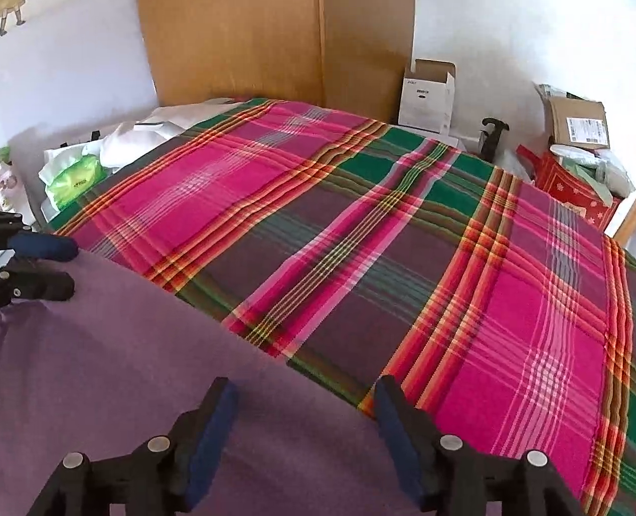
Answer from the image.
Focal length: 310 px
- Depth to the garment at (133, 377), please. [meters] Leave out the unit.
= 0.117
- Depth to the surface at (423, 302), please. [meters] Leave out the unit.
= 0.152
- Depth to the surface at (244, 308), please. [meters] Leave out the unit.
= 0.151
